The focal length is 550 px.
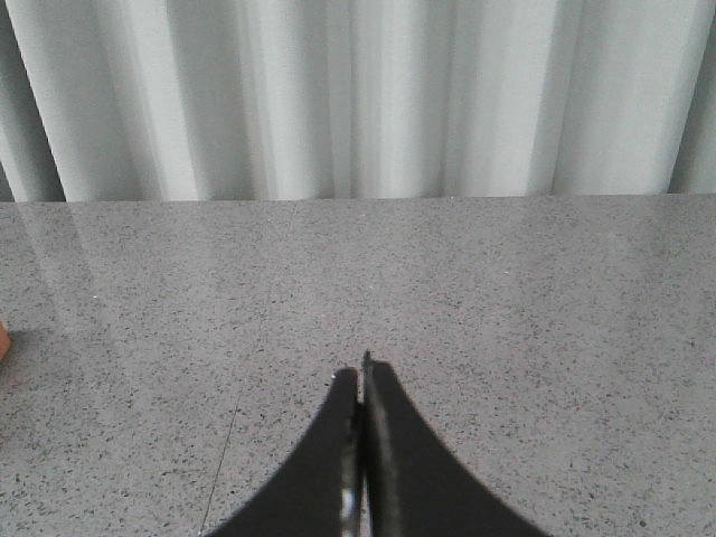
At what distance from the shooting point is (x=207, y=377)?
400 mm

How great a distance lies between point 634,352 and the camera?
1.360 feet

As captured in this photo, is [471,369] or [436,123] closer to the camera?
[471,369]

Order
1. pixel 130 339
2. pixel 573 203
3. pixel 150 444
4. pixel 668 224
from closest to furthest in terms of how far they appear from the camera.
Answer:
pixel 150 444 → pixel 130 339 → pixel 668 224 → pixel 573 203

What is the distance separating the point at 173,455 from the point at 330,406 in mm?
287

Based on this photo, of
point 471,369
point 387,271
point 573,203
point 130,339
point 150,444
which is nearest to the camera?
point 150,444

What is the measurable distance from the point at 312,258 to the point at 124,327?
0.18 metres

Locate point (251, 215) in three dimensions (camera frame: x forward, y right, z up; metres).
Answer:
(0.628, -0.118, 0.046)

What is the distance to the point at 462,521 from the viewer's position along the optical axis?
2.47 inches

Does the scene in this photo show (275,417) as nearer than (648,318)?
Yes

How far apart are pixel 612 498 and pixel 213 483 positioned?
0.23 m

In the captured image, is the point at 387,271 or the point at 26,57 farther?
the point at 26,57

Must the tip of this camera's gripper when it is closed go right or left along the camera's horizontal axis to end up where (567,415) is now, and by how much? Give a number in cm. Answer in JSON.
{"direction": "right", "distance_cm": 13.7}

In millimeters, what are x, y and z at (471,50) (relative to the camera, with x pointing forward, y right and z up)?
(604, 128, 223)

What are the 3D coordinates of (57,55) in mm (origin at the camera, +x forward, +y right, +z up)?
(591, -316, 213)

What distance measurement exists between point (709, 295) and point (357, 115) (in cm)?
39.4

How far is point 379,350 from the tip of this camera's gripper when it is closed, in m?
0.31

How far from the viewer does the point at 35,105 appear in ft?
2.10

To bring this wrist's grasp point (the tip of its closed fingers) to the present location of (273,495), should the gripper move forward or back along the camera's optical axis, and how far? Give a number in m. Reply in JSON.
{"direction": "back", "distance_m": 0.046}

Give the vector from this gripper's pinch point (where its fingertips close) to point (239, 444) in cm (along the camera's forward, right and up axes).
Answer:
(23.1, -7.5, -8.7)

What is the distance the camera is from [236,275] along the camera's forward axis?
20.42 inches

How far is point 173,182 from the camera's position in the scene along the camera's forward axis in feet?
2.19

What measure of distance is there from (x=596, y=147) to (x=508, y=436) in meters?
0.44

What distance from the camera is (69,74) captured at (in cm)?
60.6

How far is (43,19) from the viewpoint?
0.57 meters

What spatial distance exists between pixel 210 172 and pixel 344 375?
0.58 metres

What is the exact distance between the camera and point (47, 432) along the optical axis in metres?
0.36
